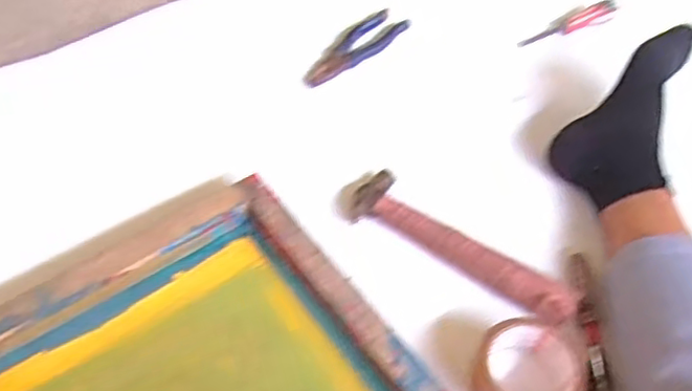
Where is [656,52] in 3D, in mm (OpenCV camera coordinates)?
(358, -164, 749)

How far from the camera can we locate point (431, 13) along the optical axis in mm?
935

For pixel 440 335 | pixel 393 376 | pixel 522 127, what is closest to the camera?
pixel 393 376

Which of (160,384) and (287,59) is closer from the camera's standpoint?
(160,384)

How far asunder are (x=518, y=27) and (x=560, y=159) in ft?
0.784

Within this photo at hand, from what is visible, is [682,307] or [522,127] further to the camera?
[522,127]

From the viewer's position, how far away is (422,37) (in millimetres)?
908

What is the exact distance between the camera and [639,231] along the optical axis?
0.685 metres

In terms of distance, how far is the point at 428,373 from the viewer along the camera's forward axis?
23.44 inches

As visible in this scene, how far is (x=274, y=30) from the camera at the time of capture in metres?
0.919

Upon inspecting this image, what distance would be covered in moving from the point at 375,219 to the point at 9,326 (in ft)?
1.237

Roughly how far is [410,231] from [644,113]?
30.4cm

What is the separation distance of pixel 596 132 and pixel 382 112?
260 mm

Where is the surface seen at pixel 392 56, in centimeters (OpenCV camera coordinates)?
(6.3, -19.0, 88.5)

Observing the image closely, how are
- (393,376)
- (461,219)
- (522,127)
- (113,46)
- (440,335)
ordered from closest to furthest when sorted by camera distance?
(393,376) → (440,335) → (461,219) → (522,127) → (113,46)

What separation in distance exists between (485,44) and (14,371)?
0.692 metres

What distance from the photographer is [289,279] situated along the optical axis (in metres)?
0.667

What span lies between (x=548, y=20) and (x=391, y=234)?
1.419 ft

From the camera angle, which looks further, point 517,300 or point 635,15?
point 635,15

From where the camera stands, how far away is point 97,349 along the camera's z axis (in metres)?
0.615

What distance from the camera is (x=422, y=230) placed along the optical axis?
0.708 metres

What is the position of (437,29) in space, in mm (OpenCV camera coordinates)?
(129, -234, 917)

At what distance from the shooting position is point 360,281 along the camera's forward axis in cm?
70.3
